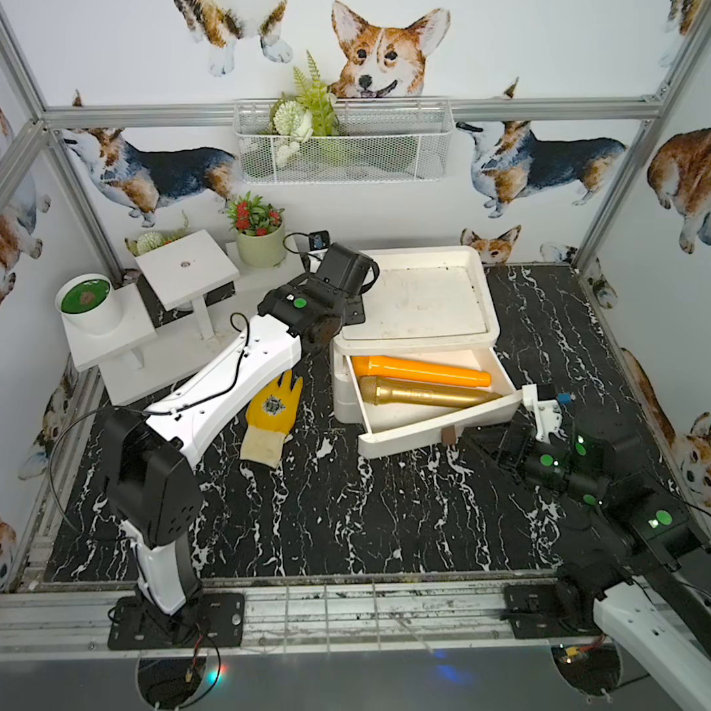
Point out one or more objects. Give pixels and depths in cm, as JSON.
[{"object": "white cup green inside", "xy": [90, 301], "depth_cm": 86.9}, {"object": "green fern plant", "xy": [311, 110], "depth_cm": 82.4}, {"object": "small white flower plant", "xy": [147, 241], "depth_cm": 106.9}, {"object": "white stepped display shelf", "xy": [128, 358], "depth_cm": 100.5}]
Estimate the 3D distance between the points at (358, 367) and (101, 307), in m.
0.456
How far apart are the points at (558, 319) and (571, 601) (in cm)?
63.5
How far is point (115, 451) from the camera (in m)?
0.468
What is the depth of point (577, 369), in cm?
104.8
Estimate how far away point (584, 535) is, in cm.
83.7
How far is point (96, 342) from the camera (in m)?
0.907
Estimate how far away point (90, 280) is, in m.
0.904
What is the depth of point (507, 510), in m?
0.860
